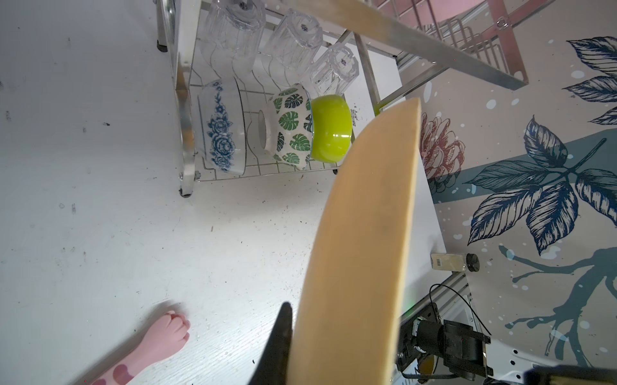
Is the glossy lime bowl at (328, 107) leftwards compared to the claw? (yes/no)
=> no
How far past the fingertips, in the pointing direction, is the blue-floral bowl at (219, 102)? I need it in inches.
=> 7.3 inches more.
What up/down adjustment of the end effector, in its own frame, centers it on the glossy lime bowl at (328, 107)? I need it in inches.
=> You'd move 1.6 inches up.
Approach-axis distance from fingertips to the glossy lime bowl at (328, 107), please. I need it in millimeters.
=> Around 292 millimeters forward.
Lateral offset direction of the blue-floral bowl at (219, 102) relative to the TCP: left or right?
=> Easy: left.
